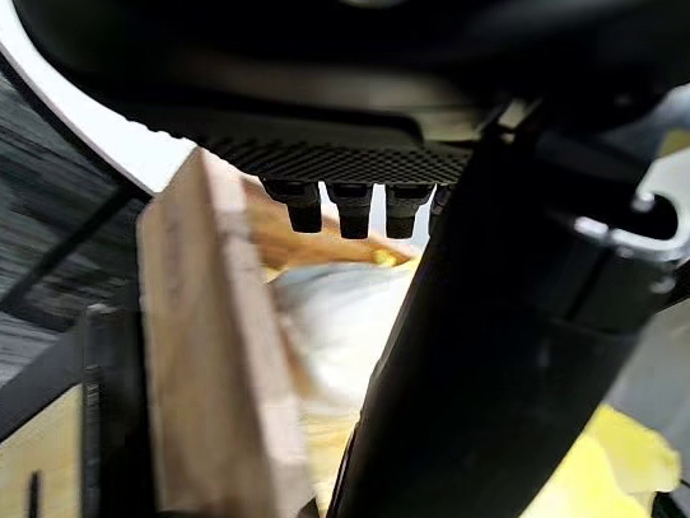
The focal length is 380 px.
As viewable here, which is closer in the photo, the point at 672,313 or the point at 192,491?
the point at 192,491

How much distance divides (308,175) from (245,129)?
0.02m

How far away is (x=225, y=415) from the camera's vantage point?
112 mm

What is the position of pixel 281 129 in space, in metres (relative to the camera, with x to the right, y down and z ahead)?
(-0.010, -0.021, 0.066)

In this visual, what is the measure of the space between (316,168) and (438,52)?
4.4 cm

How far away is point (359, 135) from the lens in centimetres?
6.4

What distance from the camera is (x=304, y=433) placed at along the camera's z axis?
0.11 meters

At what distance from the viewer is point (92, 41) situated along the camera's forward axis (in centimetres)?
4.9

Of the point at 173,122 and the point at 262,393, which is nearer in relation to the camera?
the point at 173,122

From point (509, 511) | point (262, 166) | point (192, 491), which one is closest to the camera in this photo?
point (509, 511)

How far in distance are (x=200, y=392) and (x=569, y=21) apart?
0.12m

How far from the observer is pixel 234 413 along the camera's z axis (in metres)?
0.11

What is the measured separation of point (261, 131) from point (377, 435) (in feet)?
0.18

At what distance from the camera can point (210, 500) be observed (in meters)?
0.10

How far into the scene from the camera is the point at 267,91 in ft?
0.18

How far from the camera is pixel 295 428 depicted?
109mm

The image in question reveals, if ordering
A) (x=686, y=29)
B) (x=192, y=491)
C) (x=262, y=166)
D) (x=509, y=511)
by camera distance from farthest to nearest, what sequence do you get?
(x=192, y=491) > (x=262, y=166) > (x=509, y=511) > (x=686, y=29)

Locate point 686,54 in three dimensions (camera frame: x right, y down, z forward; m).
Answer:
(0.038, -0.023, 0.041)

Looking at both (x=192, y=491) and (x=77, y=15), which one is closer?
(x=77, y=15)

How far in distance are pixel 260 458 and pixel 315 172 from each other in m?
0.07

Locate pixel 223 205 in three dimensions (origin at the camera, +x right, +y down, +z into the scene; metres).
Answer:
(-0.045, -0.020, 0.153)

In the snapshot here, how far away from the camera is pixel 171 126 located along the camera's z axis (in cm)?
6.7
